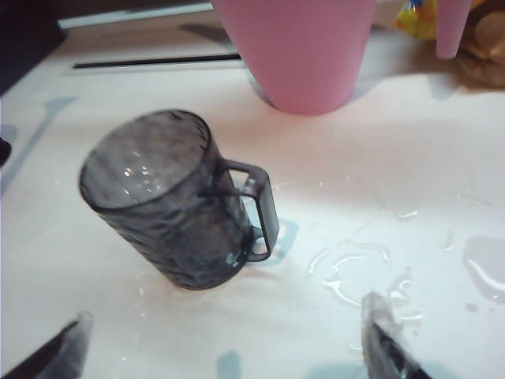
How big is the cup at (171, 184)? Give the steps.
Physical size ≈ 12.6 cm
Edge pixels: (111, 131), (258, 261)
Size in pixels = √((258 - 111)² + (261 - 131)²) = 196 px
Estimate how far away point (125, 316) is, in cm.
24.7
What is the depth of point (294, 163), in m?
0.298
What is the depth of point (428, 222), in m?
0.232
